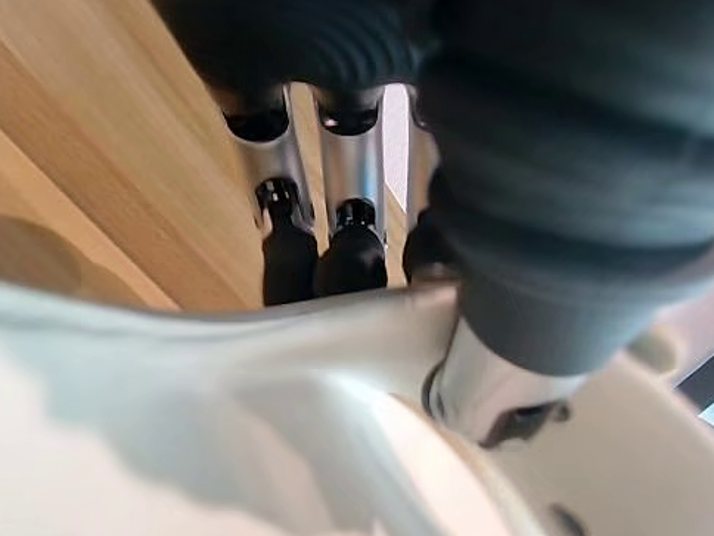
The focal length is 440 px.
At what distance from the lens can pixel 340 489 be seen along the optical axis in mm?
108

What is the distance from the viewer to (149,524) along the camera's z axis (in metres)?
0.151

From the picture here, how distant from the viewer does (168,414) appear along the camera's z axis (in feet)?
0.309

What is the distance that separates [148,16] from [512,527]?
13.6 cm

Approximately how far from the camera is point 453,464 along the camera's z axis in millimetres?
100

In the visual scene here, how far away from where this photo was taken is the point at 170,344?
0.089m

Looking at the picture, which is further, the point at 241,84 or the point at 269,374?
the point at 269,374

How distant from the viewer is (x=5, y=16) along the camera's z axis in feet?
0.308

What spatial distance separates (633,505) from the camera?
2.88 inches

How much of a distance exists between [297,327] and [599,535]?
6.9cm

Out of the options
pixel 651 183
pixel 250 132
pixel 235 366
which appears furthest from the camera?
pixel 250 132

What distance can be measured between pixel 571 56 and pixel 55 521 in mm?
184

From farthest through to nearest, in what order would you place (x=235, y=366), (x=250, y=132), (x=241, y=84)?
(x=250, y=132) > (x=235, y=366) > (x=241, y=84)

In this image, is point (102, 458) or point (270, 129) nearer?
point (102, 458)

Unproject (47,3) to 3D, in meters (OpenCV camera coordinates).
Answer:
(-0.060, -0.051, 0.095)

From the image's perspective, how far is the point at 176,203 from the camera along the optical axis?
0.114m

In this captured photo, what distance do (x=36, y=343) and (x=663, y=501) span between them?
123mm

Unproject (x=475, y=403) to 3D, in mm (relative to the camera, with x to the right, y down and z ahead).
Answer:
(21, 23, 74)

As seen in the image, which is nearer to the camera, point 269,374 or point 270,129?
point 269,374

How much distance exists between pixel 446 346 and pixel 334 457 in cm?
4.3

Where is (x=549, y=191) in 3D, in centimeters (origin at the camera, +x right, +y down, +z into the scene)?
(2.0, -0.8, 4.6)

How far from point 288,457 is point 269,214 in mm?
76

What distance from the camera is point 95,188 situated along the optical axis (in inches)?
4.23
